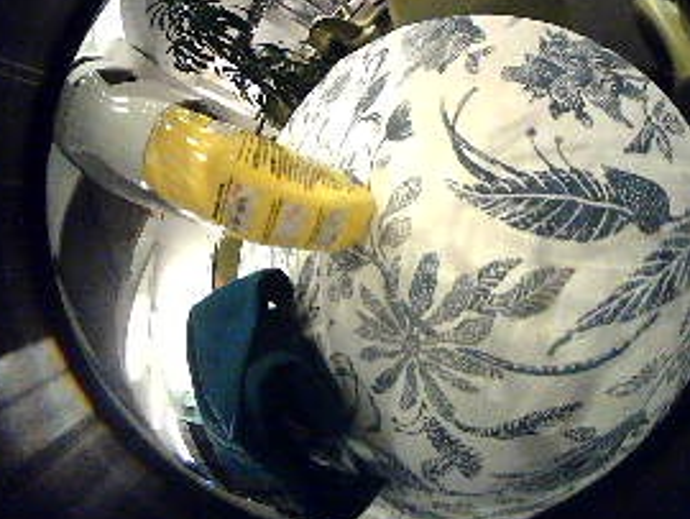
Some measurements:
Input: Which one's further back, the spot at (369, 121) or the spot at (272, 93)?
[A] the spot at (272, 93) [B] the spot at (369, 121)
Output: A
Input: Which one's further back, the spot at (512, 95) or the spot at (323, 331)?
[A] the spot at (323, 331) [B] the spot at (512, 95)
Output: A
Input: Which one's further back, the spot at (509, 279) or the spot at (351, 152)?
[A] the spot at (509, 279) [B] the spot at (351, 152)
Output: B
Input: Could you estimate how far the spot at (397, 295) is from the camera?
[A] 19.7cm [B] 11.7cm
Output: B
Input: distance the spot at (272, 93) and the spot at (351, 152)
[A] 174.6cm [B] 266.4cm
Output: A
